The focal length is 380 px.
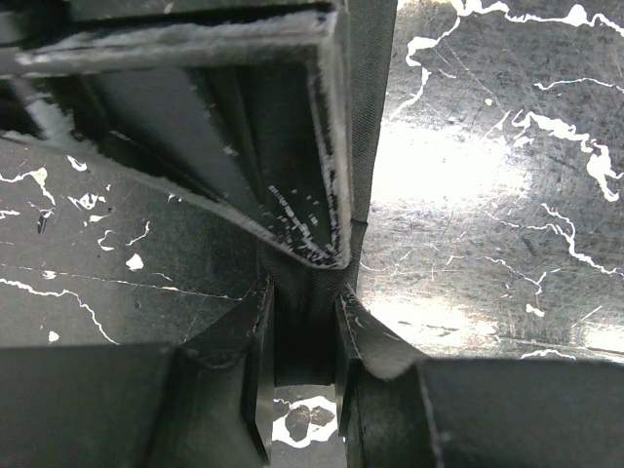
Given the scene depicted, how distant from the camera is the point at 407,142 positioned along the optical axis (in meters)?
0.147

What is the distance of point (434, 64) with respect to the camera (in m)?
0.142

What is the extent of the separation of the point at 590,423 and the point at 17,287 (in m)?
0.190

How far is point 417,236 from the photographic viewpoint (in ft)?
0.500

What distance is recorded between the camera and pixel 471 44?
0.462ft

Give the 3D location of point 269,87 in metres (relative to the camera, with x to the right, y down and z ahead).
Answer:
(-0.008, -0.026, 0.067)

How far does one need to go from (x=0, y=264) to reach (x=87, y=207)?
0.044 metres

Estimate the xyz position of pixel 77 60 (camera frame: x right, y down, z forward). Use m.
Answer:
(-0.039, -0.030, 0.063)

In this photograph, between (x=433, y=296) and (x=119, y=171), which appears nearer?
(x=119, y=171)

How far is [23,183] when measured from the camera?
147mm

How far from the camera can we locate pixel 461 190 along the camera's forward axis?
150 millimetres

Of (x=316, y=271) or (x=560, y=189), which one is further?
(x=560, y=189)

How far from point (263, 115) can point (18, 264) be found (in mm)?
141

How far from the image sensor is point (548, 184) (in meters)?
0.150

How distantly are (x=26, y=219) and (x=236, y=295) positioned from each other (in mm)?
89

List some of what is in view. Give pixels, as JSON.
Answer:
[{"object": "tie", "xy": [369, 117]}]

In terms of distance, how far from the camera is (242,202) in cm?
9.8

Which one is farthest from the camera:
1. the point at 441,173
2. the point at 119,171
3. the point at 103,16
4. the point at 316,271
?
the point at 441,173
